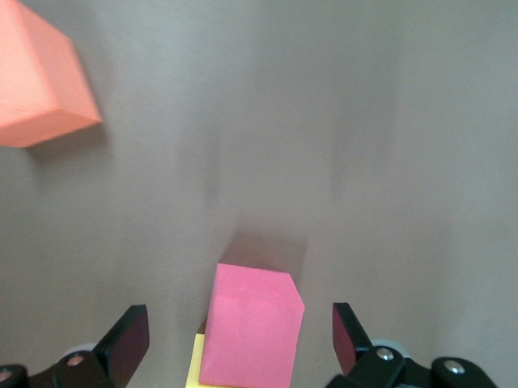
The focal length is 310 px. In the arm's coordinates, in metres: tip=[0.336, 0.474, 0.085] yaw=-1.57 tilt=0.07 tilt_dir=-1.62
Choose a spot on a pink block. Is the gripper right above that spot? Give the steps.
Pink block: pixel (256, 310)
Going straight down, the gripper lands at: (239, 285)
Error right in the picture: about 0.010 m
Error up in the picture: about -0.012 m
Picture right, in the arm's axes = (cos(yaw), sin(yaw)) = (cos(-1.57), sin(-1.57)) = (0.001, -1.000)
Picture up, in the arm's axes = (-sin(yaw), cos(yaw)) = (1.000, 0.001)
Move = error right * picture right + error up * picture up = 0.010 * (0.001, -1.000) + (-0.012) * (1.000, 0.001) = (-0.012, -0.010) m
New position = tip + move = (0.336, 0.474) + (-0.012, -0.010) = (0.324, 0.464) m
Distance to move = sqrt((-0.012)^2 + (-0.010)^2) = 0.016 m
Lined up (within 0.02 m)? 0.016 < 0.02, so yes
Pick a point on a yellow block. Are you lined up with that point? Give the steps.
Yellow block: pixel (193, 376)
Going straight down, the gripper lands at: (239, 285)
Error right in the picture: about -0.031 m
Error up in the picture: about -0.059 m
Picture right, in the arm's axes = (cos(yaw), sin(yaw)) = (cos(-1.57), sin(-1.57)) = (0.001, -1.000)
Picture up, in the arm's axes = (-sin(yaw), cos(yaw)) = (1.000, 0.001)
Move = error right * picture right + error up * picture up = -0.031 * (0.001, -1.000) + (-0.059) * (1.000, 0.001) = (-0.059, 0.031) m
New position = tip + move = (0.336, 0.474) + (-0.059, 0.031) = (0.277, 0.505) m
Distance to move = sqrt((-0.059)^2 + 0.031^2) = 0.067 m
Lined up (within 0.02 m)? 0.067 >= 0.02, so no
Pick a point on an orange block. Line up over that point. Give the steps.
Orange block: pixel (47, 103)
Going straight down, the gripper lands at: (239, 285)
Error right in the picture: about -0.105 m
Error up in the picture: about 0.111 m
Picture right, in the arm's axes = (cos(yaw), sin(yaw)) = (cos(-1.57), sin(-1.57)) = (0.001, -1.000)
Picture up, in the arm's axes = (-sin(yaw), cos(yaw)) = (1.000, 0.001)
Move = error right * picture right + error up * picture up = -0.105 * (0.001, -1.000) + 0.111 * (1.000, 0.001) = (0.111, 0.105) m
New position = tip + move = (0.336, 0.474) + (0.111, 0.105) = (0.447, 0.579) m
Distance to move = sqrt(0.111^2 + 0.105^2) = 0.153 m
Already lined up (within 0.02 m)? 0.153 >= 0.02, so no
